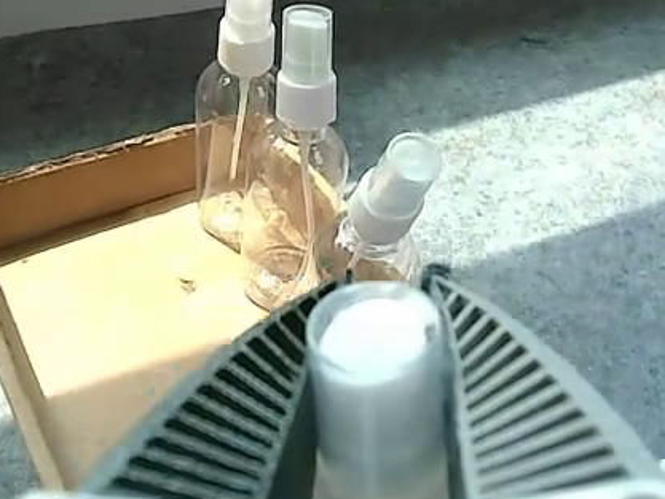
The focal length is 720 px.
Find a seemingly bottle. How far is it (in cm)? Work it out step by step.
Location: (297, 174)
Opposite edges: (253, 148), (347, 170)
Apparent span = √((347 - 253)² + (170 - 148)²) = 97 px
True span ≈ 4.2 cm
Depth = focal length · true span / apparent span = 720 · 4.2 / 97 = 31.2 cm
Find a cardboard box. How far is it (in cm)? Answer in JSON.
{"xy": [102, 294], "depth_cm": 32.3}
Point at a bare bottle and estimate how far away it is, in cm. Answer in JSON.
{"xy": [233, 86], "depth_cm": 30.3}
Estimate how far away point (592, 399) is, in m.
0.097
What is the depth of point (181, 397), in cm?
10.0
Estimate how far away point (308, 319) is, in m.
0.120
